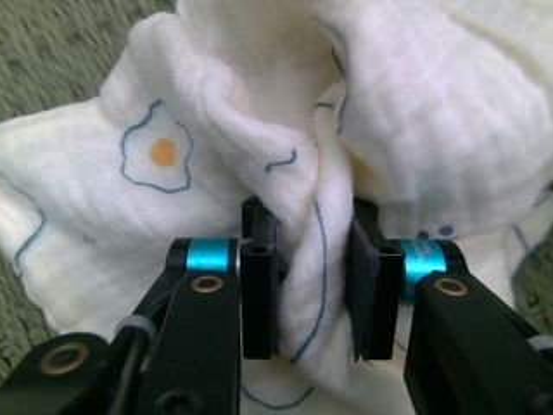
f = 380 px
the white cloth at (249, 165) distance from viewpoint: 9.4 cm
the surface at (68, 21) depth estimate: 12.4 cm
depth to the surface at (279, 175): 9.3 cm
